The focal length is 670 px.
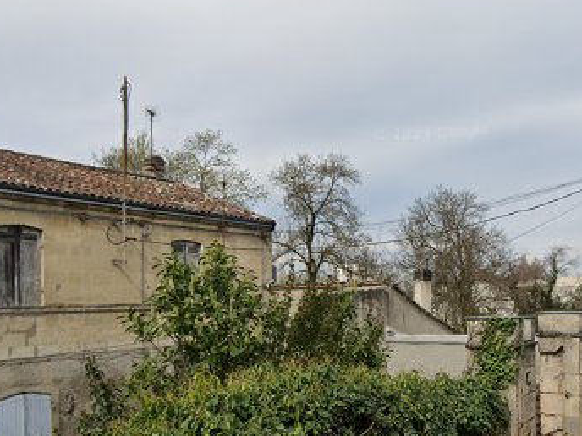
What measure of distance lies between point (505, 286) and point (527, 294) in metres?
1.30

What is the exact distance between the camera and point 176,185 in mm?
22724

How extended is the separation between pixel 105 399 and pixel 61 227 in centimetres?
762

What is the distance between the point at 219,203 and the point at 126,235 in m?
4.01

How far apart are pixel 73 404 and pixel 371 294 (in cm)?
879

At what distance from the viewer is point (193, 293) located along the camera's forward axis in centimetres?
836

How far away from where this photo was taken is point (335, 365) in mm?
6346

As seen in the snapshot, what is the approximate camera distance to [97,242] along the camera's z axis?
1775 centimetres

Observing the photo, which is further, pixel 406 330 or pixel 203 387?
pixel 406 330

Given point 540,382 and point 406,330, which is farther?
point 406,330

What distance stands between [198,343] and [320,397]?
3212 millimetres

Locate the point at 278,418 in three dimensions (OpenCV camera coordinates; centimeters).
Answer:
(-6, 148, 487)

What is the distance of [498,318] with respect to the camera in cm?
829

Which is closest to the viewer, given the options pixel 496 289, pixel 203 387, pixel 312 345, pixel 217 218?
pixel 203 387

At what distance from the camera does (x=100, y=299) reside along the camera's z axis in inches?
693

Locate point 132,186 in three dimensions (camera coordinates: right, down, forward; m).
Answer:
(-4.02, -0.72, 20.00)

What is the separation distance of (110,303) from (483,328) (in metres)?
11.6

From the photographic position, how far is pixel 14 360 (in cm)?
1566

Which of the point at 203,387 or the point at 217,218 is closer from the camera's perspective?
the point at 203,387

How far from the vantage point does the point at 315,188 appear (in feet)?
117

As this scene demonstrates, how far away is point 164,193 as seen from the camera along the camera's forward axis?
67.3 feet

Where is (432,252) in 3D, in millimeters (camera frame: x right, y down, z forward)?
(7998, 1957, 36092)

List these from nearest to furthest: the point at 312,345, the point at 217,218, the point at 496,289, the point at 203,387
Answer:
the point at 203,387 < the point at 312,345 < the point at 217,218 < the point at 496,289
